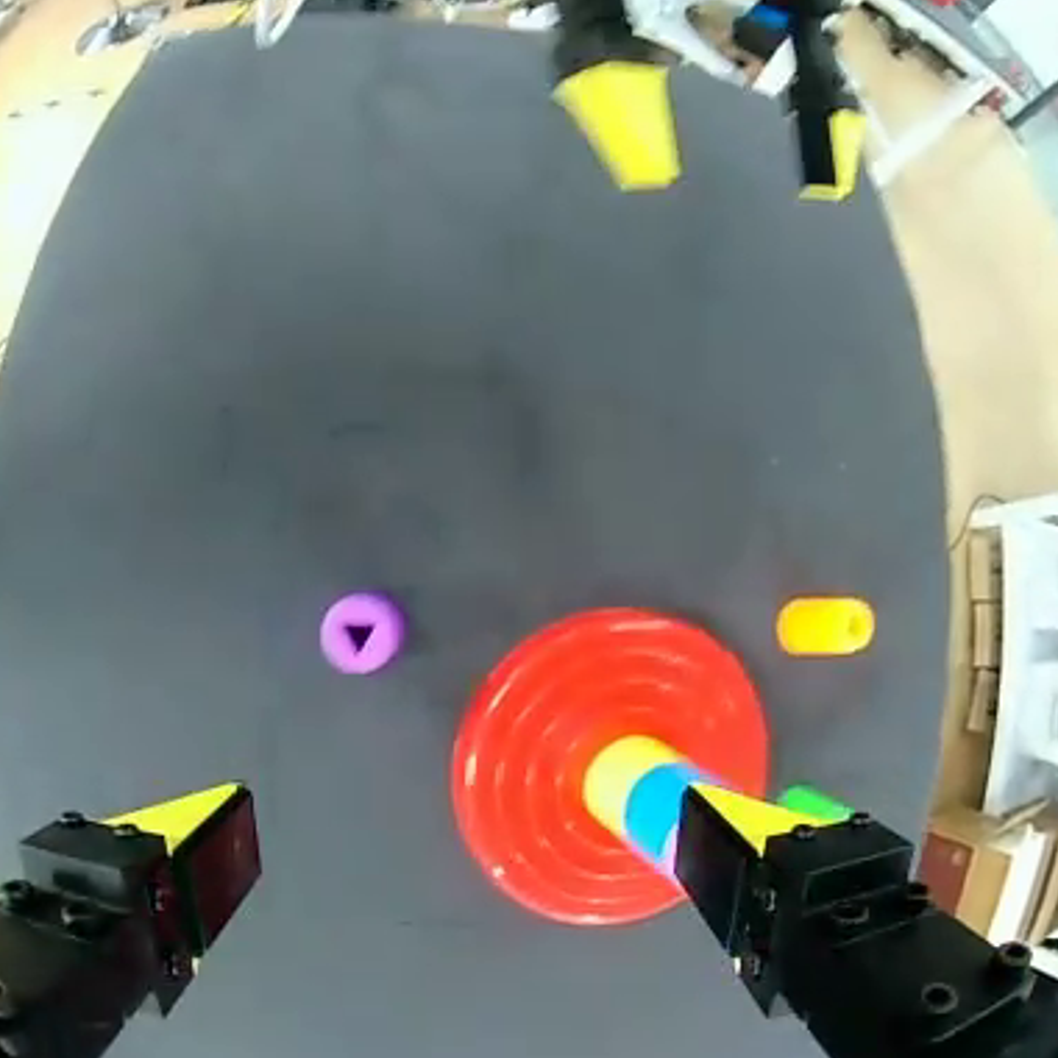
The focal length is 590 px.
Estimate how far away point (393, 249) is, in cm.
29.5
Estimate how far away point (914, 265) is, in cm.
121.1
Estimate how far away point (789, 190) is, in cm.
32.4
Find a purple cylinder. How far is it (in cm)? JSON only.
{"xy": [357, 636], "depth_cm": 23.9}
